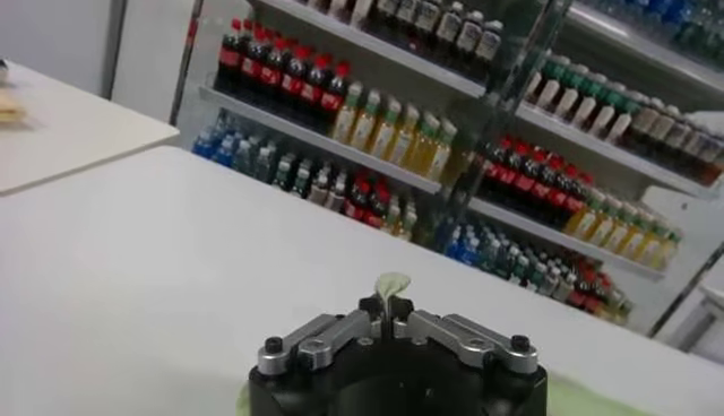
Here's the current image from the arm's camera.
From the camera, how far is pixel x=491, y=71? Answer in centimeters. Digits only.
127.4
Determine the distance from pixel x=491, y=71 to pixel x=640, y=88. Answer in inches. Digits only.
30.3
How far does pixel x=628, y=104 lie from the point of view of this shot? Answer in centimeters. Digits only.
131.2
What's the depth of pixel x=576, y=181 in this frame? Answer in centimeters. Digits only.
138.5
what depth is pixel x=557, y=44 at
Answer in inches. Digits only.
57.2
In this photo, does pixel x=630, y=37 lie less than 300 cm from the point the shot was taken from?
yes
